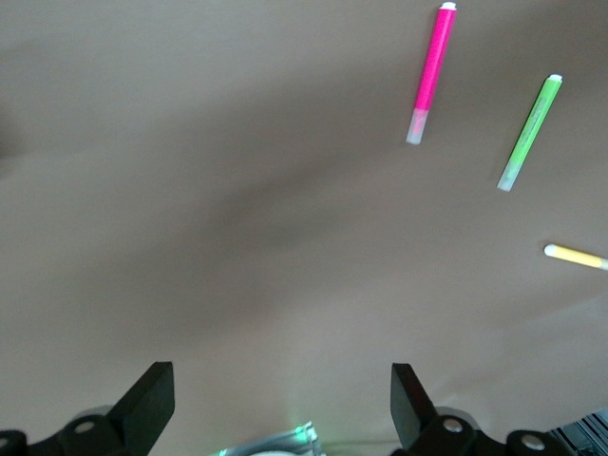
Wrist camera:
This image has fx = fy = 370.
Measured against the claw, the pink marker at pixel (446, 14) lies right.
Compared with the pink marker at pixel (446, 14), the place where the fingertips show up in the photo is lower.
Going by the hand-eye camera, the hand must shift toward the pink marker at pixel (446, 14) up.
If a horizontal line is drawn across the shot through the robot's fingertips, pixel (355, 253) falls above it.
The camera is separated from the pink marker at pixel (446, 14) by 34.1 centimetres.
